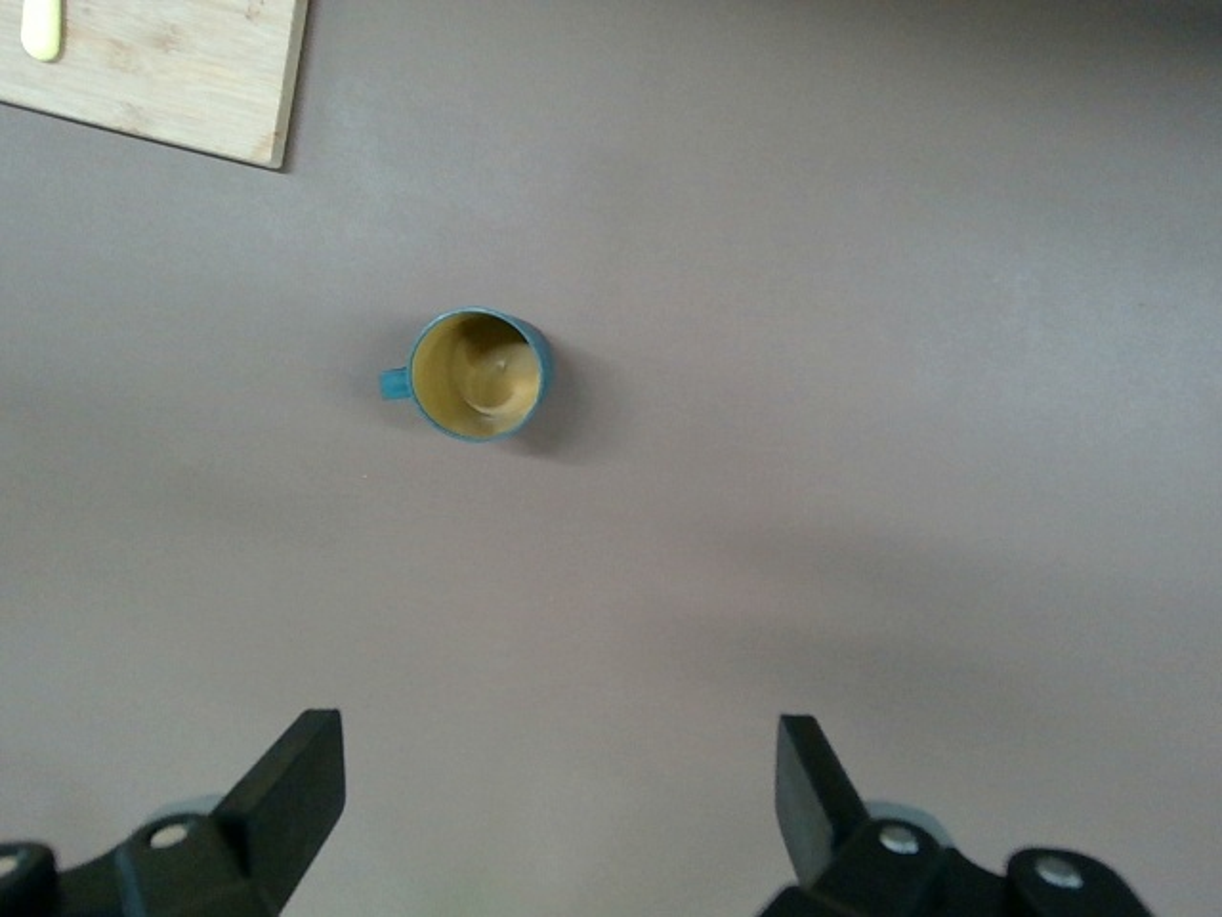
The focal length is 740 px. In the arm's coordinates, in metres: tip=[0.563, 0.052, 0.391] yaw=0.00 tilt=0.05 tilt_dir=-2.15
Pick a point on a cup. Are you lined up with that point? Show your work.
Cup: pixel (478, 373)
Where the gripper would land: (609, 460)
Offset right in the image ≈ -0.096 m
Offset up in the image ≈ 0.066 m
Image right, in the arm's axes = (cos(yaw), sin(yaw)) = (cos(0.00), sin(0.00)) = (1.000, 0.000)
Image up, in the arm's axes = (-sin(yaw), cos(yaw)) = (0.000, 1.000)
Move = offset right * image right + offset up * image up = -0.096 * (1.000, 0.000) + 0.066 * (0.000, 1.000) = (-0.096, 0.066) m
Goal = tip + move = (0.563, 0.052) + (-0.096, 0.066) = (0.467, 0.118) m
Distance to move = sqrt((-0.096)^2 + 0.066^2) = 0.116 m
Lined up (within 0.02 m)? 0.116 >= 0.02, so no
